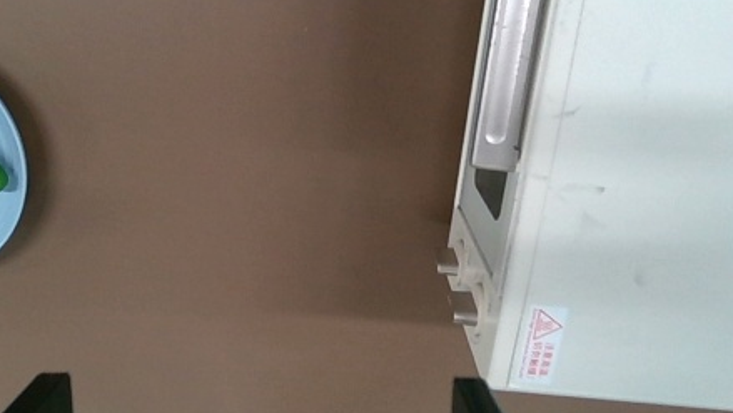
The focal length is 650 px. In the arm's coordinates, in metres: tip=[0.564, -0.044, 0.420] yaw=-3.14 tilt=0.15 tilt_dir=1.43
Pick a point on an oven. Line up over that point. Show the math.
Oven: pixel (682, 89)
Where the gripper would land: (315, 87)
Offset right in the picture ≈ 0.204 m
Offset up in the picture ≈ 0.032 m
Picture right, in the arm's axes = (cos(yaw), sin(yaw)) = (cos(-3.14), sin(-3.14)) = (-1.000, -0.002)
Picture up, in the arm's axes = (-sin(yaw), cos(yaw)) = (0.002, -1.000)
Move = offset right · picture right + offset up · picture up = 0.204 · (-1.000, -0.002) + 0.032 · (0.002, -1.000) = (-0.204, -0.032) m
Target = tip + move = (0.564, -0.044) + (-0.204, -0.032) = (0.360, -0.076) m
Distance to move = √((-0.204)² + (-0.032)²) = 0.206 m
Lined up before moving (within 0.02 m)? 0.206 ≥ 0.02, so no
